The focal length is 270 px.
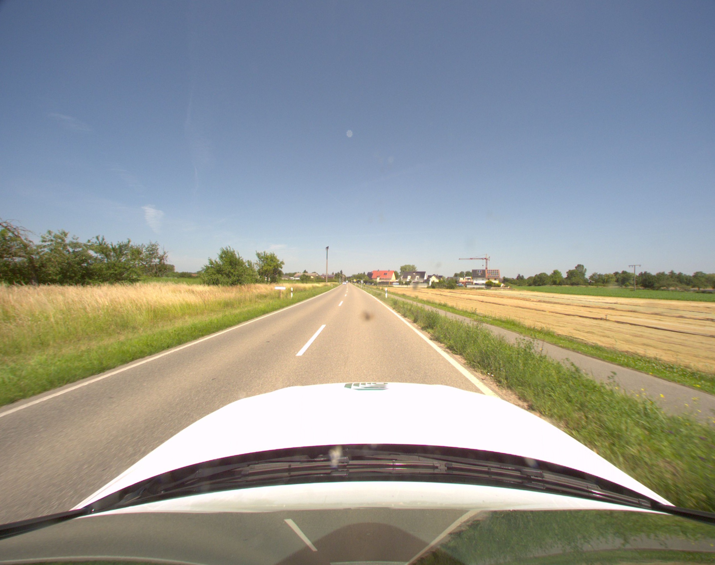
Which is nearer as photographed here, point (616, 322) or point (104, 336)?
point (104, 336)

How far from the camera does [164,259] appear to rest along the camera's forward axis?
60.1 metres

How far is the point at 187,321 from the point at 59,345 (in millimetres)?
3891

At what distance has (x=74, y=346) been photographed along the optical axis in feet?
22.3

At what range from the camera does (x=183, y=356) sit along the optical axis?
5.60 metres

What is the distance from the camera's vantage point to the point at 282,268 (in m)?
39.8

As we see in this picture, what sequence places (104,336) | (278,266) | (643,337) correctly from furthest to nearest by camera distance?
(278,266)
(643,337)
(104,336)

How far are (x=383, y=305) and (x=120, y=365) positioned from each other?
1377 centimetres

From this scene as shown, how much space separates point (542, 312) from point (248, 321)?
919 inches

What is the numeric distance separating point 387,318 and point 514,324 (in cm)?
711

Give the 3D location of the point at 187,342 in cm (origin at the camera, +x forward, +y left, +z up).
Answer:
(705, 460, -160)

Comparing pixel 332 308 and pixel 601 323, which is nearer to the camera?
pixel 332 308

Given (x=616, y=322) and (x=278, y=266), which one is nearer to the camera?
(x=616, y=322)

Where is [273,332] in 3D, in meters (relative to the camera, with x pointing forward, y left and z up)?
(8.15, 2.71, -1.56)

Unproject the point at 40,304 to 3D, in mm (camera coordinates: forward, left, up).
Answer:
(8994, 10809, -774)

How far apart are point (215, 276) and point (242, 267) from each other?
137 inches

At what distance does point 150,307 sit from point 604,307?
41559 mm

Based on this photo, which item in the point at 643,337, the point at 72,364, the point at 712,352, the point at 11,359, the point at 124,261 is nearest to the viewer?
the point at 72,364

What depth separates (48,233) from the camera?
18.1 m

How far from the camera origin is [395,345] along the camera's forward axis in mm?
6384

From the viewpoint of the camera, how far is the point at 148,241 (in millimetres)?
58598

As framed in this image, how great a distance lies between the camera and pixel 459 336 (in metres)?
6.29

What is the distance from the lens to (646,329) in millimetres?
14955
